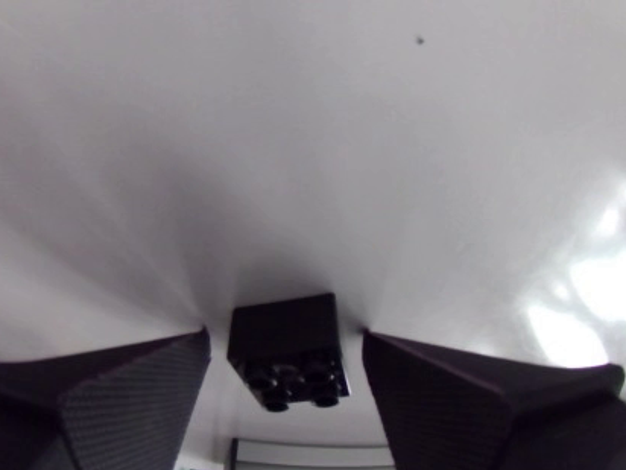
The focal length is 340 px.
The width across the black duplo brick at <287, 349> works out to 0.03 m.
